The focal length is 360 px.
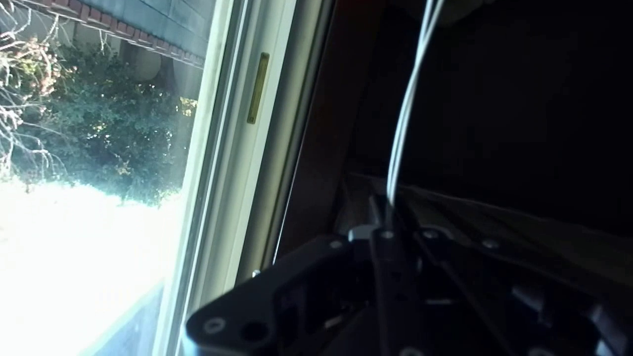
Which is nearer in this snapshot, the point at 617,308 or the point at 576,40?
the point at 617,308

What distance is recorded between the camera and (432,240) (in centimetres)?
12.3

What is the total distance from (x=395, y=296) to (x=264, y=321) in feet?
0.106

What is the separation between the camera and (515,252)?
0.115 metres

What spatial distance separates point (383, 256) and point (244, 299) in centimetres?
4.1

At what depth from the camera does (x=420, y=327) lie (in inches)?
2.96

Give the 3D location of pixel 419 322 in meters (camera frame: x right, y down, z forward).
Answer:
(0.021, 0.030, 0.077)

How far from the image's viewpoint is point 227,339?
82mm

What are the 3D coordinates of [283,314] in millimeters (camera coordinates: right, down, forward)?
(-10, 36, 97)

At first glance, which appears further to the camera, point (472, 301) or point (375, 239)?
point (375, 239)

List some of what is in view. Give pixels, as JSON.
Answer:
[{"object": "window", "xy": [232, 163]}, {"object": "white cord", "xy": [407, 113]}]

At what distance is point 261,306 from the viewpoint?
91mm

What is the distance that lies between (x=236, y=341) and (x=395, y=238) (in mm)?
63

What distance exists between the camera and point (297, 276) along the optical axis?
0.336 feet

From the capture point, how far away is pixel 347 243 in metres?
0.122

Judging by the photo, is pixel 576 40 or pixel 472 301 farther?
pixel 576 40

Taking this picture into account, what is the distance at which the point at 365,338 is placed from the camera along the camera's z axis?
0.083m

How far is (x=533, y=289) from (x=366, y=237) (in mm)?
53
